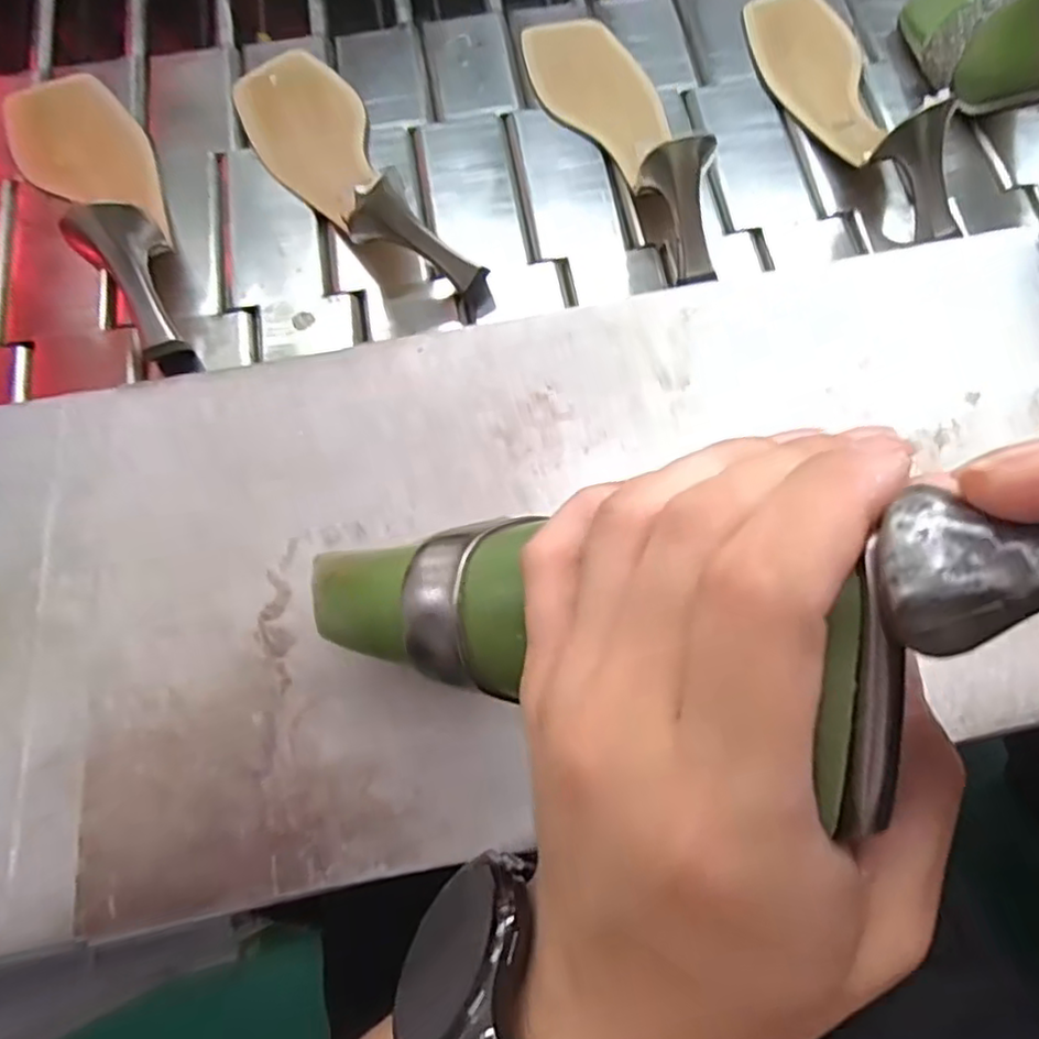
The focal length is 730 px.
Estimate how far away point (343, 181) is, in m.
0.41
